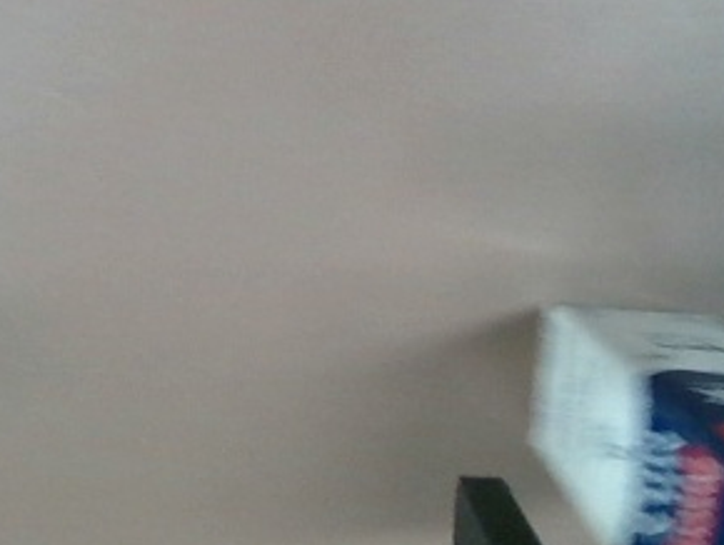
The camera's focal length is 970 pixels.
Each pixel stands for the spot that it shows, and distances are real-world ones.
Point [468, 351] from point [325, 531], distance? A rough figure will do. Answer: 0.11 m
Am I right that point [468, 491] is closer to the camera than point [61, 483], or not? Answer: yep
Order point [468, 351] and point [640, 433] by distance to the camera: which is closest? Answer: point [640, 433]
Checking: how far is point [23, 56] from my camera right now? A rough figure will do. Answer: 0.43 m
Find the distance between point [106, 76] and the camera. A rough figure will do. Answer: 0.44 m
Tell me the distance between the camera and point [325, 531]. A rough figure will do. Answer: 0.49 m
